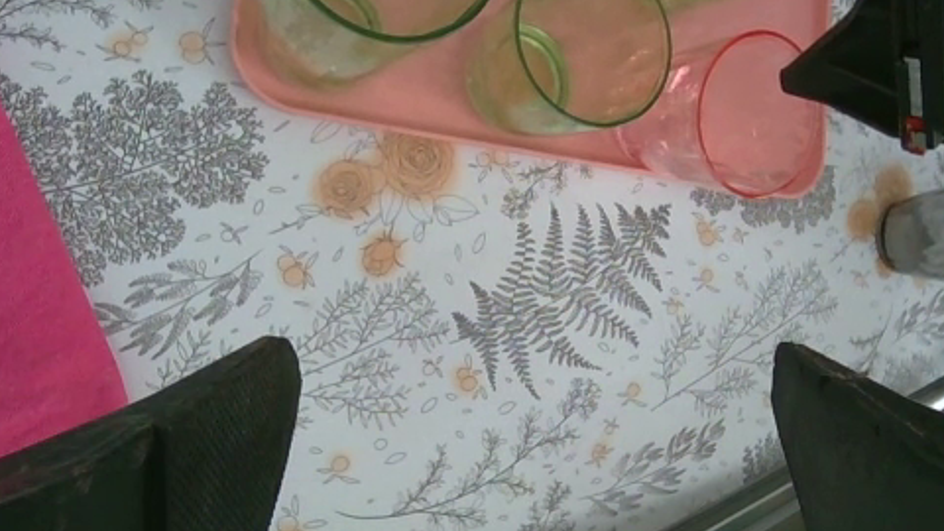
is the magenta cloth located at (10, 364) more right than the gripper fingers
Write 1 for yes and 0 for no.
0

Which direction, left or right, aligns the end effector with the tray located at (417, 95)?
Left!

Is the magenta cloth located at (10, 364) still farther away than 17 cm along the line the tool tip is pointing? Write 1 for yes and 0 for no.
0

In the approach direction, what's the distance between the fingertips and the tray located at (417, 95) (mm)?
248 mm forward.

